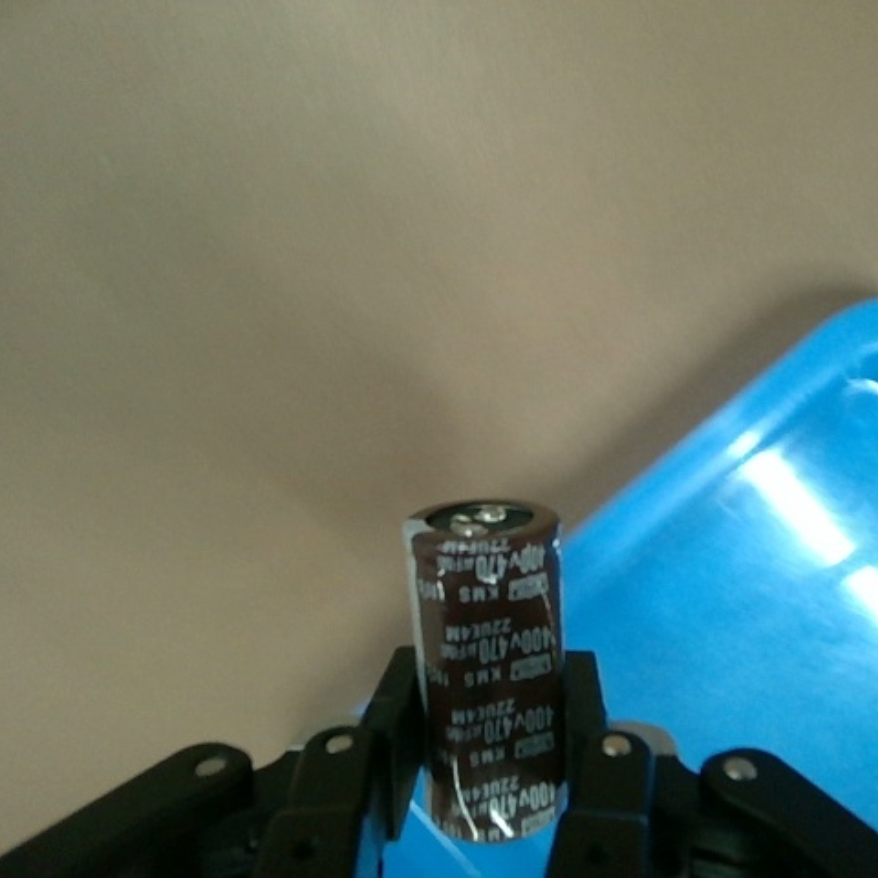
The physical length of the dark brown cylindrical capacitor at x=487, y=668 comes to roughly 0.063 m.
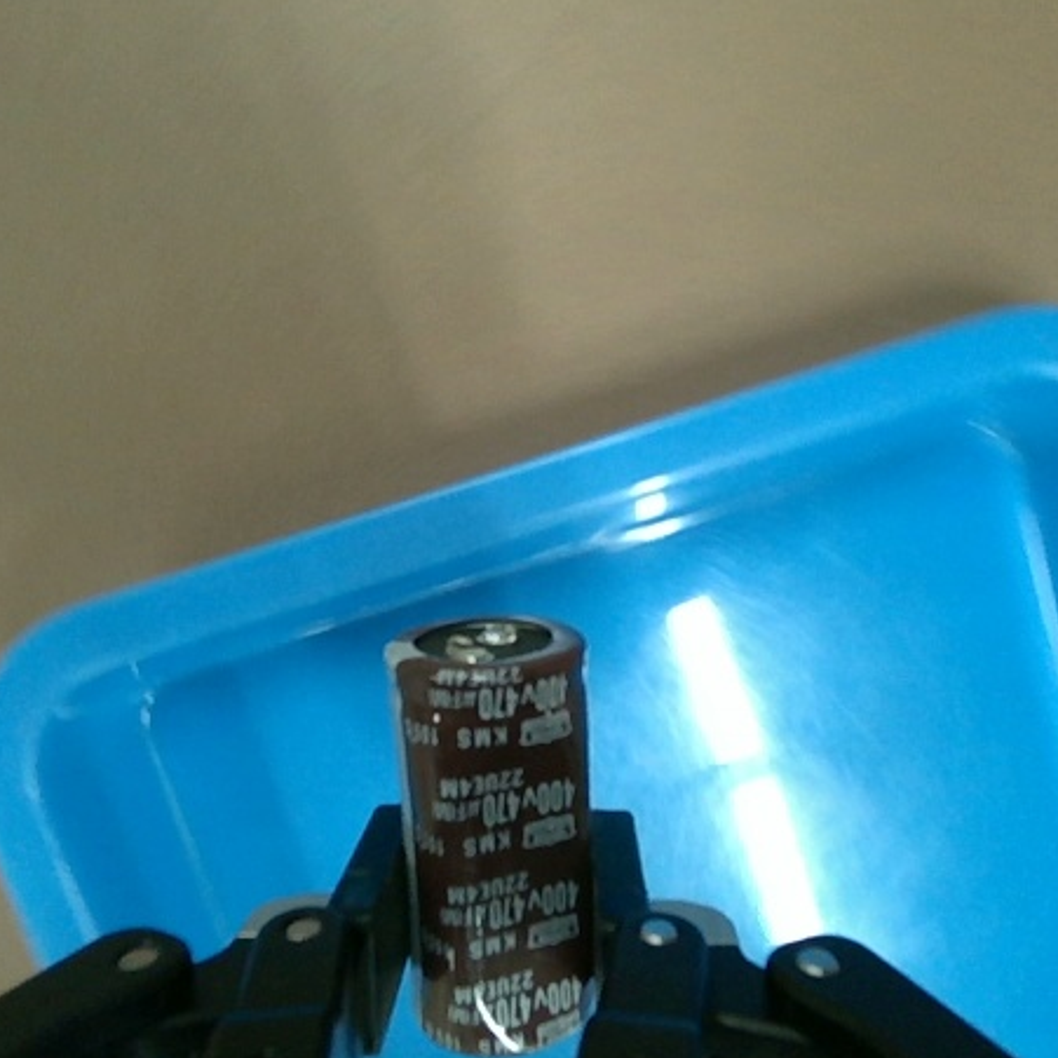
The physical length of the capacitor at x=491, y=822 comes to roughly 0.063 m.
